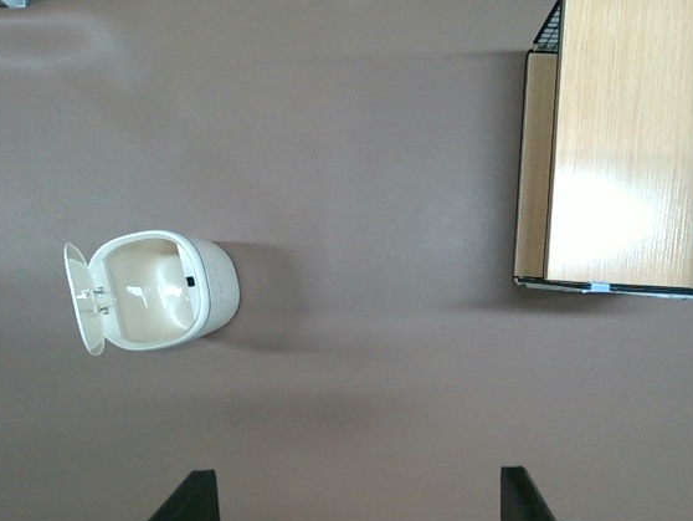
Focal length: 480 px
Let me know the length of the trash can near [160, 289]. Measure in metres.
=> about 0.186m
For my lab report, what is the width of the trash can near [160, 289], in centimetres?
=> about 12.9cm
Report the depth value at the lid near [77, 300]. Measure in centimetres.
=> about 47.8cm
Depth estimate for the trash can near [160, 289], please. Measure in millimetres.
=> about 579mm
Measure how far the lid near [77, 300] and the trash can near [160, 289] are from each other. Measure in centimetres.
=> about 10.8cm
